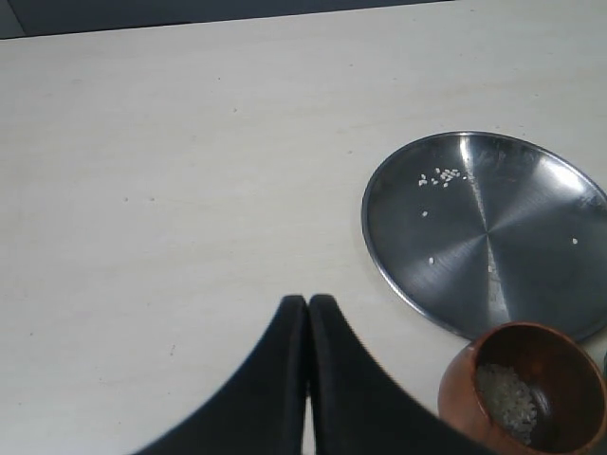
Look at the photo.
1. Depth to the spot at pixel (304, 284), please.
Roughly 34.9 centimeters
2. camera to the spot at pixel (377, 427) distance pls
Roughly 6.3 centimeters
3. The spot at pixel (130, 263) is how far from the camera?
Roughly 36.0 centimeters
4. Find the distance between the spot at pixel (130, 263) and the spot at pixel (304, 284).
Roughly 13.5 centimeters
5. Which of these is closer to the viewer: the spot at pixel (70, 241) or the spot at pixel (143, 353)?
The spot at pixel (143, 353)
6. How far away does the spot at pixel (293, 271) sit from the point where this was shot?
Roughly 35.6 centimeters
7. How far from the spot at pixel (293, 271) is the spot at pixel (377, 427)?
Roughly 29.4 centimeters
